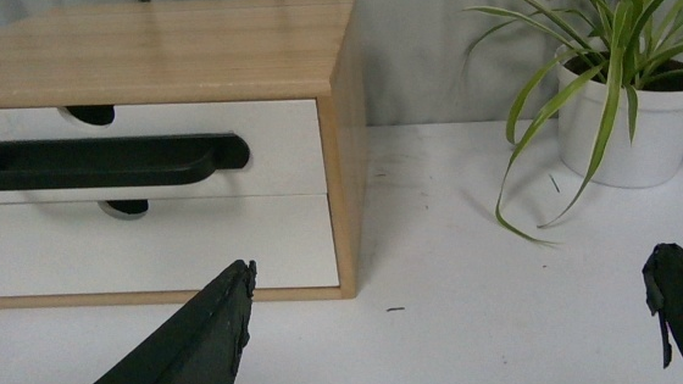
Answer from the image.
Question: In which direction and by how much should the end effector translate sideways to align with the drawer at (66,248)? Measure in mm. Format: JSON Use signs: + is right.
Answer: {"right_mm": -289}

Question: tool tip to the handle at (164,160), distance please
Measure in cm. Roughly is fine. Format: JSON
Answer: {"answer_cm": 30}

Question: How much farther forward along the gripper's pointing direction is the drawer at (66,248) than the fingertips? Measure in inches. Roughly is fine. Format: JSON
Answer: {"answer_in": 10}

